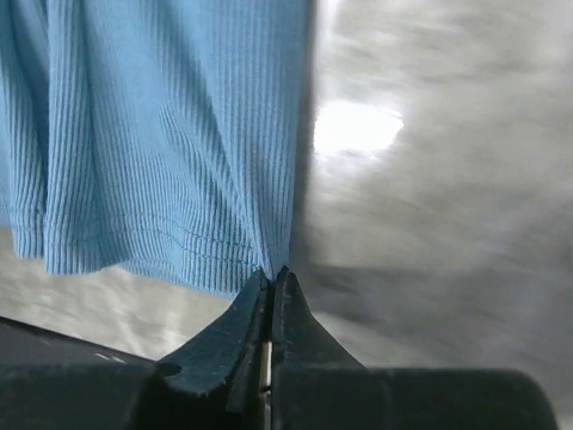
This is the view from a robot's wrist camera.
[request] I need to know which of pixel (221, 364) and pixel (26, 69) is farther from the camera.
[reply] pixel (26, 69)
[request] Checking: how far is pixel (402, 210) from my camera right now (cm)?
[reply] 12.4
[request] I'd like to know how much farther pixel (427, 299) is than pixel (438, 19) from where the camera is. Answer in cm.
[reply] 2.8
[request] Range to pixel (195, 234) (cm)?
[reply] 14.4
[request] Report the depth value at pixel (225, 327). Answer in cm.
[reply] 9.8
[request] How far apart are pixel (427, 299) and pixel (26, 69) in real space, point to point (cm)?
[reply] 14.8
